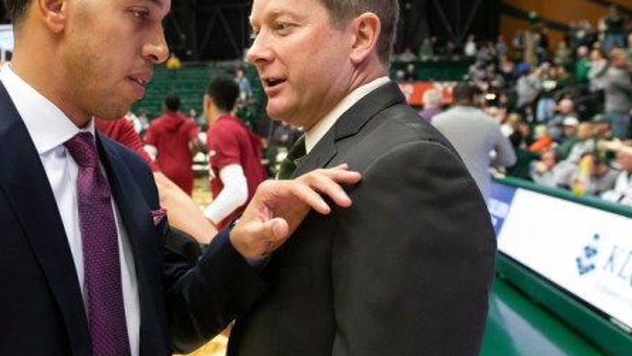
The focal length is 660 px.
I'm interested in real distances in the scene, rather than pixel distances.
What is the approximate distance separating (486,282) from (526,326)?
14.5 feet

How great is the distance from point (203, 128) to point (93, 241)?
1625cm

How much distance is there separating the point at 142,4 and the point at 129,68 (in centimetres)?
11

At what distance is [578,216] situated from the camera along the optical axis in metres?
5.14

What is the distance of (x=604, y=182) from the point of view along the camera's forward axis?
6234 millimetres

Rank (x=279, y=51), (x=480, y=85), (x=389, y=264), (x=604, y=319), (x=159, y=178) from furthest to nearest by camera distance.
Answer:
(x=480, y=85) → (x=604, y=319) → (x=159, y=178) → (x=279, y=51) → (x=389, y=264)

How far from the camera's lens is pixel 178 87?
2192 cm

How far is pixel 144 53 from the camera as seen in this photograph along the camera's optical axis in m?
1.14

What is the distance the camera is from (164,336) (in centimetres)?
125

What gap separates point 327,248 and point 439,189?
0.69ft

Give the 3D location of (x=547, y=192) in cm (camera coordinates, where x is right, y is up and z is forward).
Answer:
(200, -12, 583)

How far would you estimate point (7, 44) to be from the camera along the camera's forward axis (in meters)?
14.9

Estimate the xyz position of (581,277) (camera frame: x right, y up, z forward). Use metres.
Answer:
(1.92, -0.72, 4.88)

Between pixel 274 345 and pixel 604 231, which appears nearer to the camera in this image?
pixel 274 345

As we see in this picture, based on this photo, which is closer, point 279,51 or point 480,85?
point 279,51

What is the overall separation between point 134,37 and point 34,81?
0.19 meters

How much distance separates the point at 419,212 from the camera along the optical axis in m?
0.97

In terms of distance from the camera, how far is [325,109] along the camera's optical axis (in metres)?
1.26

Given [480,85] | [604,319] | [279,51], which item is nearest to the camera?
[279,51]

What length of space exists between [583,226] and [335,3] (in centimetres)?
437

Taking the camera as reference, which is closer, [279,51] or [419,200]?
[419,200]

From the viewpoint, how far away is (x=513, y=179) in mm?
6973

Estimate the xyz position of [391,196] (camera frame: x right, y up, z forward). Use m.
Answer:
(0.11, -0.03, 0.99)
